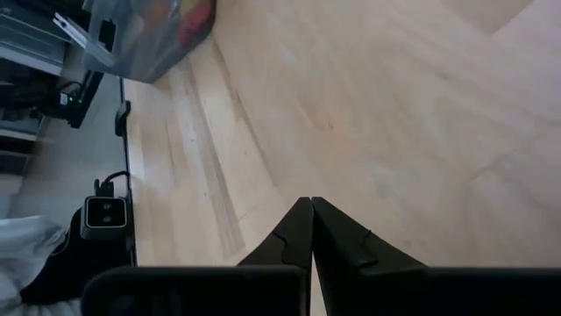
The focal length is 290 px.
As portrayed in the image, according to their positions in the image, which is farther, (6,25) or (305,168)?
(6,25)

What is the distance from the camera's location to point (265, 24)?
251 mm

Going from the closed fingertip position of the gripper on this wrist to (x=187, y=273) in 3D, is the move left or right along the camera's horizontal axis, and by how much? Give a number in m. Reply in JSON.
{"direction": "left", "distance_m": 0.022}

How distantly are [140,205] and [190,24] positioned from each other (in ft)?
0.78

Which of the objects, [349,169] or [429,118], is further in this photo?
[349,169]

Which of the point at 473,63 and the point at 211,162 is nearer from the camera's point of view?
the point at 473,63

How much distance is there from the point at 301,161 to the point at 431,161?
0.08m

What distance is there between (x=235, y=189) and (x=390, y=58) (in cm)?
15.1

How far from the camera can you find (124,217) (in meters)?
0.35

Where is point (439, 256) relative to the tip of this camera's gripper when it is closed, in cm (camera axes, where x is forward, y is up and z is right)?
(1.4, -2.4, 5.8)

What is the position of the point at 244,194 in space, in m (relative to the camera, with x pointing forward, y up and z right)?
(0.226, -0.028, -0.030)

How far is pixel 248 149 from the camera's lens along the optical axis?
0.768 ft

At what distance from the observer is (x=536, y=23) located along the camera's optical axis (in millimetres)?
114

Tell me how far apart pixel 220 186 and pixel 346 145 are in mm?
131

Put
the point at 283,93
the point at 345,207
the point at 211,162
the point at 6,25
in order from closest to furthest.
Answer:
the point at 345,207
the point at 283,93
the point at 211,162
the point at 6,25

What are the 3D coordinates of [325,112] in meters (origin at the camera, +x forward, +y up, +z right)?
(0.183, 0.030, 0.028)

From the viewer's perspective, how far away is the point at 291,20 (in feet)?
0.74

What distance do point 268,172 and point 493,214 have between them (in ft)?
0.45

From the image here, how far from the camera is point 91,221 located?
12.85 inches

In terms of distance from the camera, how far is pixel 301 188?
18.6cm

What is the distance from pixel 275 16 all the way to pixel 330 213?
20.9cm

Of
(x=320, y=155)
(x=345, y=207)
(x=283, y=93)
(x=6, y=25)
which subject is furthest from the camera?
(x=6, y=25)

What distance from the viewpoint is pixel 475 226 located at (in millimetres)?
116

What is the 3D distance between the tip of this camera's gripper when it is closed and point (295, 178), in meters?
0.08

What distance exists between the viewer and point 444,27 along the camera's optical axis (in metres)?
0.14

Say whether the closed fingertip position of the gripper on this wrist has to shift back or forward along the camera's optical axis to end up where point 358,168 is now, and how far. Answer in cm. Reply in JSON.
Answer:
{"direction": "forward", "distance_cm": 4.9}

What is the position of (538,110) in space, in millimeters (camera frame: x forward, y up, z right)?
(108, 19, 99)
